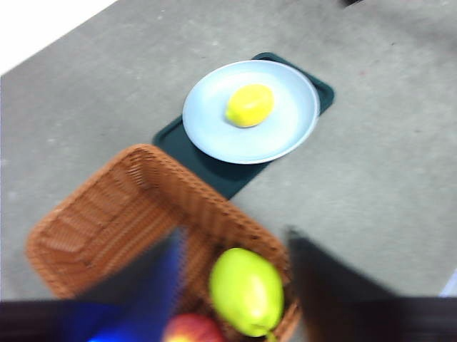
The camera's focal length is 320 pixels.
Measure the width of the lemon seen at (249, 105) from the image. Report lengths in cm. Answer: 5.8 cm
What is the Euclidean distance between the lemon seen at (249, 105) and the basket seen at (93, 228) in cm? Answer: 27.0 cm
